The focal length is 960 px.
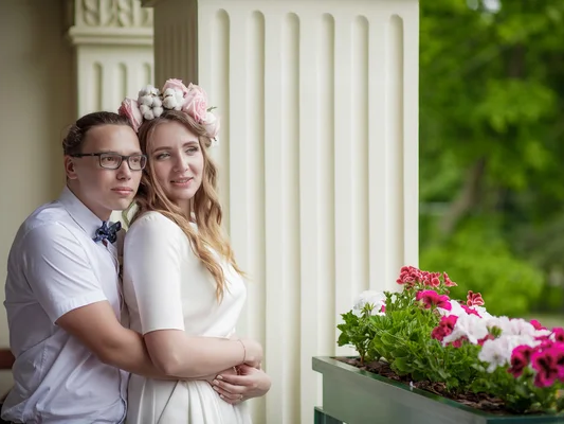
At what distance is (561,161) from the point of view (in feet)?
45.8

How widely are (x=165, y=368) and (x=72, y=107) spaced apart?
13.3 feet

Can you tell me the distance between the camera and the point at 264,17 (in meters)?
3.41

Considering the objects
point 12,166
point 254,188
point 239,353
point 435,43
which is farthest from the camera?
point 435,43

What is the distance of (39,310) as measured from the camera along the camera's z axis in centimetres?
270

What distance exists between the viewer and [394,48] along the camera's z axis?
353 cm

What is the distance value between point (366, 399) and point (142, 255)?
2.47ft

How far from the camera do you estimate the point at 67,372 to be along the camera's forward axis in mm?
2680

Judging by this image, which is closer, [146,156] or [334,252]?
[146,156]

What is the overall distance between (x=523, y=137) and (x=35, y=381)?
9.63m

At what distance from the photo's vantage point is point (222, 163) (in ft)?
11.1

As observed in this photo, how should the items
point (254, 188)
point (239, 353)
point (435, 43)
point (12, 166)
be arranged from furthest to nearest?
point (435, 43), point (12, 166), point (254, 188), point (239, 353)

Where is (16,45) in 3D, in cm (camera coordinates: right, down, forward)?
(-175, -110, 632)

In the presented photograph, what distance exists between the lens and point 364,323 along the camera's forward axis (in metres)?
2.95

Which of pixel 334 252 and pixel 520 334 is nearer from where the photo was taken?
pixel 520 334

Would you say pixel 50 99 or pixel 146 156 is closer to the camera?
pixel 146 156

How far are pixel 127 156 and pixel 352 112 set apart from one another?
3.46ft

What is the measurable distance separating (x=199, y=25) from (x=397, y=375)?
141 cm

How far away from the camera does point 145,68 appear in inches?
230

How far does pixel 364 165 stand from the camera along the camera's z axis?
3.51 metres

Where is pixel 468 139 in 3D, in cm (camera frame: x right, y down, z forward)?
(233, -91, 1191)

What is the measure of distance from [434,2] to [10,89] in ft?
22.3

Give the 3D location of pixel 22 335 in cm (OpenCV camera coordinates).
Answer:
(-74, 35, 273)
